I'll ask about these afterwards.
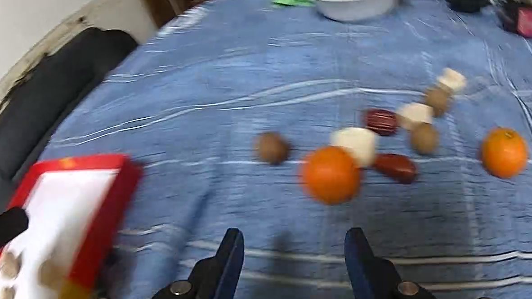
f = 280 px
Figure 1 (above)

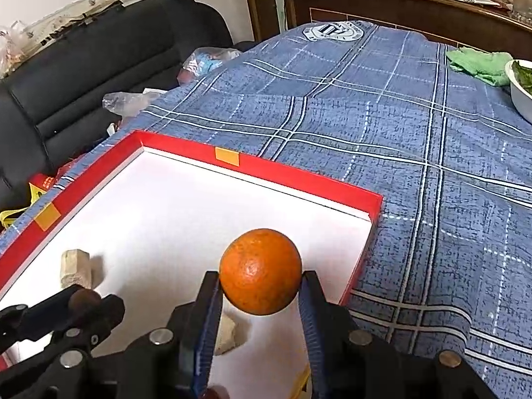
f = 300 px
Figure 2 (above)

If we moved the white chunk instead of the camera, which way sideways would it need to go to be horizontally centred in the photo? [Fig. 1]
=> left
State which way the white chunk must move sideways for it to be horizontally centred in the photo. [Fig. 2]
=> right
